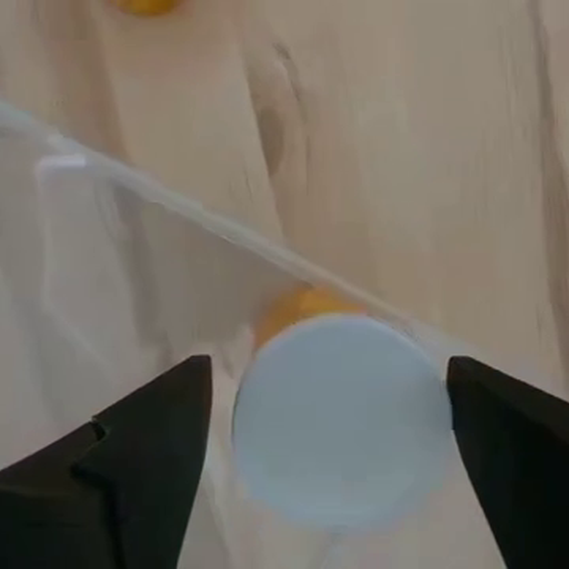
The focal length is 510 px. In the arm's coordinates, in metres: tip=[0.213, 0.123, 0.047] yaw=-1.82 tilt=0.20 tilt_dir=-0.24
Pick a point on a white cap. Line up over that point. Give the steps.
White cap: pixel (342, 432)
Going straight down, the gripper lands at: (337, 376)
Error right in the picture ≈ 0.001 m
Error up in the picture ≈ -0.011 m
Picture right, in the arm's axes = (cos(yaw), sin(yaw)) = (cos(-1.82), sin(-1.82)) = (-0.247, -0.969)
Picture up, in the arm's axes = (-sin(yaw), cos(yaw)) = (0.969, -0.247)
Move = error right × picture right + error up × picture up = 0.001 × (-0.247, -0.969) + (-0.011) × (0.969, -0.247) = (-0.011, 0.002) m
Target = tip + move = (0.213, 0.123) + (-0.011, 0.002) = (0.202, 0.125) m
Length of the move = √((-0.011)² + 0.002²) = 0.011 m
Lined up to begin with (within 0.02 m)? 0.011 < 0.02, so yes
